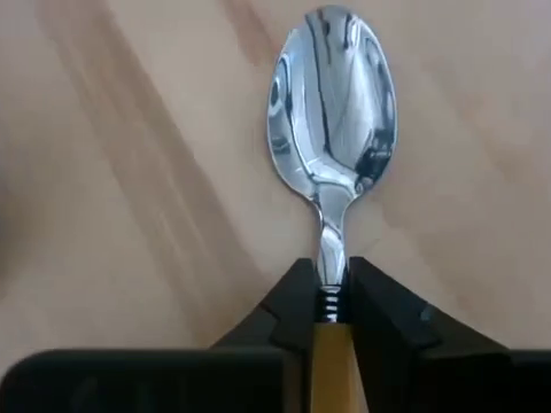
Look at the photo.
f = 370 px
The image puts the spot at <107, 204> at a depth of 11 cm.
Seen from the camera, the spot at <63, 263> lies at a depth of 11 cm.
Seen from the camera, the spot at <334, 274> lies at a depth of 10 cm.
A string stretched from the spot at <63, 263> to the spot at <107, 204> would measure 2 cm.
